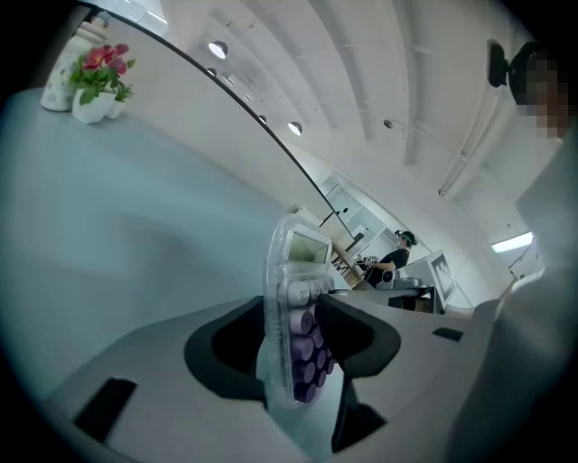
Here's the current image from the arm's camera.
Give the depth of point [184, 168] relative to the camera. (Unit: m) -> The camera is 0.286 m from point [184, 168].
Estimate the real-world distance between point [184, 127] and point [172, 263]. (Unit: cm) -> Straight line: 48.9 cm.
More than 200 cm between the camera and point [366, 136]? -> Yep.
